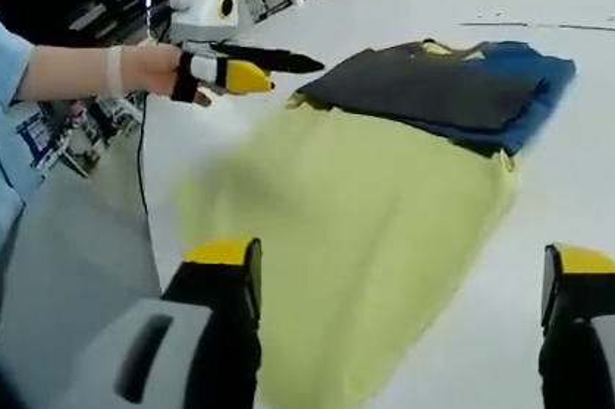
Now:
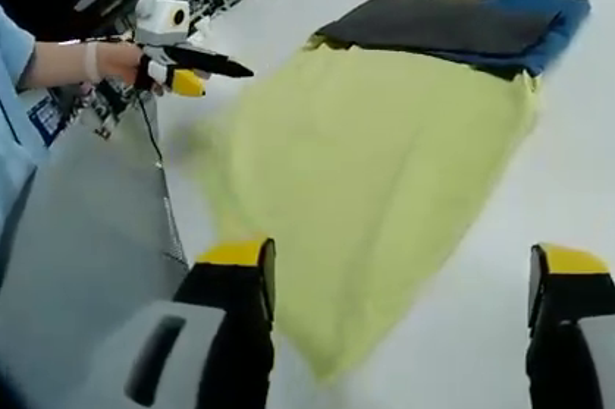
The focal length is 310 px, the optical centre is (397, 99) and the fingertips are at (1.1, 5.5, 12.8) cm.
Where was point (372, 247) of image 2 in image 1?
[347, 323]
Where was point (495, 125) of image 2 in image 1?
[471, 205]
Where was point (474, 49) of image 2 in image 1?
[453, 121]
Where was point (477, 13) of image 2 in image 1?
[459, 79]
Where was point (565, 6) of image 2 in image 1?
[550, 70]
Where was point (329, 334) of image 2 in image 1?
[308, 393]
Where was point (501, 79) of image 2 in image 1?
[479, 156]
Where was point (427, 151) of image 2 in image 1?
[401, 233]
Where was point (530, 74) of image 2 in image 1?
[508, 153]
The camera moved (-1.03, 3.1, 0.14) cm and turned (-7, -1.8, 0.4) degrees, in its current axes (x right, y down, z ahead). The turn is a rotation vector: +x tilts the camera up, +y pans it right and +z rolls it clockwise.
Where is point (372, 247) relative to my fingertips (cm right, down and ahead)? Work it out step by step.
Same point in image 1: (347, 323)
Lens distortion: too large to triangulate
Depth by eye ≈ 15.7 cm
Right of the camera ≈ -1.4 cm
Down from the camera ≈ 8.1 cm
From the fingertips = (right, down, depth) - fingertips = (-1.4, 8.1, 15.7) - (1.1, 5.5, 12.8) = (-2.5, 2.6, 2.9) cm
If I closed now, would that point be between the fingertips? no
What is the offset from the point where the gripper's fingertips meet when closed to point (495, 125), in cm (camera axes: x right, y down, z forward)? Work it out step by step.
Same point in image 1: (471, 205)
Lens distortion: too large to triangulate
Depth by eye ≈ 19.9 cm
Right of the camera ≈ 6.5 cm
Down from the camera ≈ 1.7 cm
From the fingertips = (right, down, depth) - fingertips = (6.5, 1.7, 19.9) - (1.1, 5.5, 12.8) = (5.4, -3.8, 7.1) cm
If I closed now, would that point be between the fingertips? no
